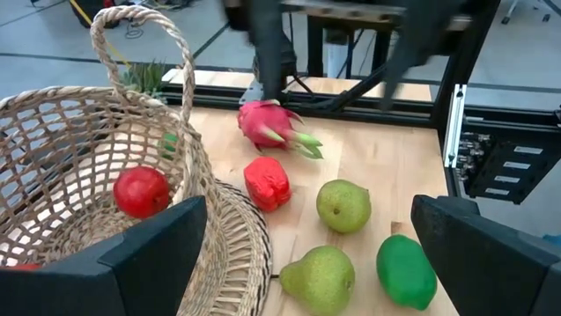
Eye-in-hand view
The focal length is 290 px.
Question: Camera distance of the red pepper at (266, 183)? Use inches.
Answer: Roughly 17.6 inches.

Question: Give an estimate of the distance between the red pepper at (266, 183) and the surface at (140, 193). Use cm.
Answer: Just about 18.9 centimeters.

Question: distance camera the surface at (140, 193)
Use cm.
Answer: About 42.5 centimeters from the camera.

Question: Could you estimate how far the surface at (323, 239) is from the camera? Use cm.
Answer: Looks like 43.0 centimeters.

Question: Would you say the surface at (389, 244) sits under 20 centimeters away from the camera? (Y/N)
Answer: N

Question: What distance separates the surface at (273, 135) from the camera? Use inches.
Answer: Depth: 20.8 inches.

